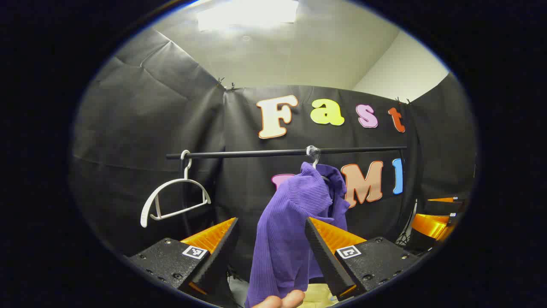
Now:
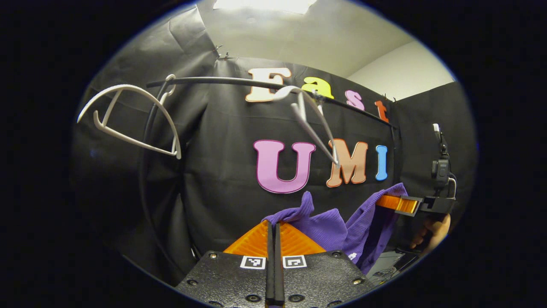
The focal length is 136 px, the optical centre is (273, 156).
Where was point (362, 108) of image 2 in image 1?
[375, 121]
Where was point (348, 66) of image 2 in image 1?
[355, 70]
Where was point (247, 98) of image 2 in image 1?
[260, 135]
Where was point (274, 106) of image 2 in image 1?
[286, 140]
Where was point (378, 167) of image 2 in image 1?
[396, 181]
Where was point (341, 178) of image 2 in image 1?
[355, 200]
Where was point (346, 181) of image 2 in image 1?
[361, 201]
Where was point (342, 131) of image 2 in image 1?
[354, 153]
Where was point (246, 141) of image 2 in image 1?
[264, 175]
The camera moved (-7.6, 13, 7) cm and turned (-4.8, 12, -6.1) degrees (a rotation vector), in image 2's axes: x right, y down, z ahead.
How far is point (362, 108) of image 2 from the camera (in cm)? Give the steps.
Match in image 1: (375, 121)
Lens distortion: too large to triangulate
Estimated depth ≈ 81.8 cm
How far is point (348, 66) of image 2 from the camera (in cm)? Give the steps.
Match in image 1: (355, 70)
Lens distortion: too large to triangulate
Estimated depth ≈ 153.4 cm
